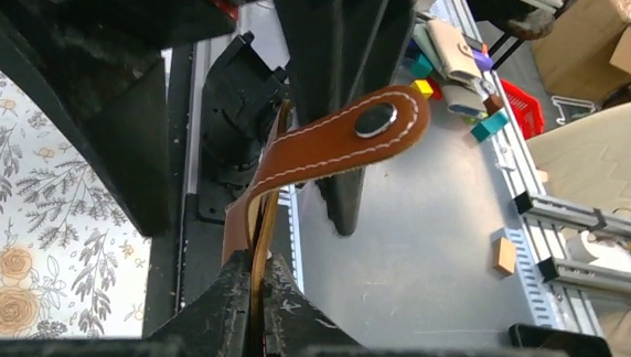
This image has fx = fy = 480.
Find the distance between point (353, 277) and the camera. 53.8 centimetres
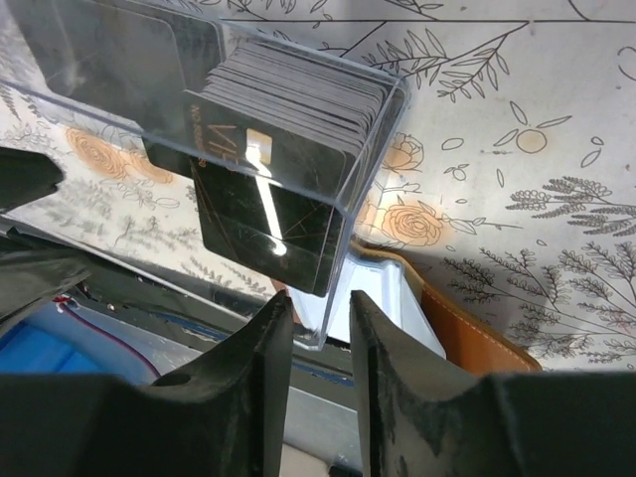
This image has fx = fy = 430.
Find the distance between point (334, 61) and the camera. 14.7 centimetres
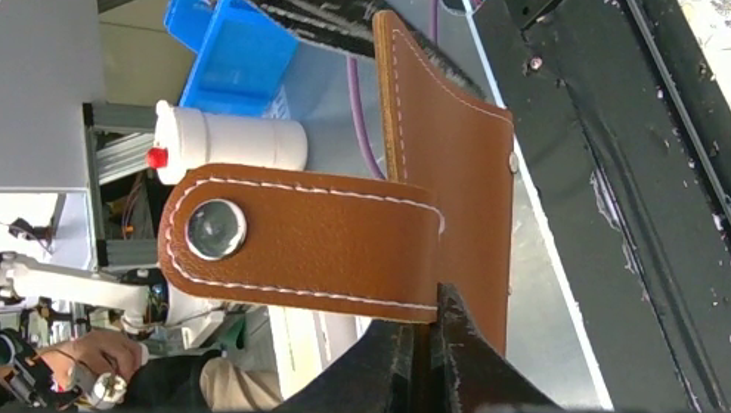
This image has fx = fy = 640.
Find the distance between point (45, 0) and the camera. 237.5 centimetres
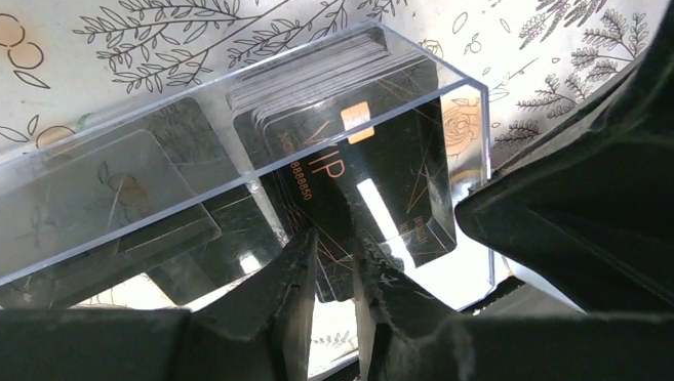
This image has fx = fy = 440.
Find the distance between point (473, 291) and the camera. 26.8 centimetres
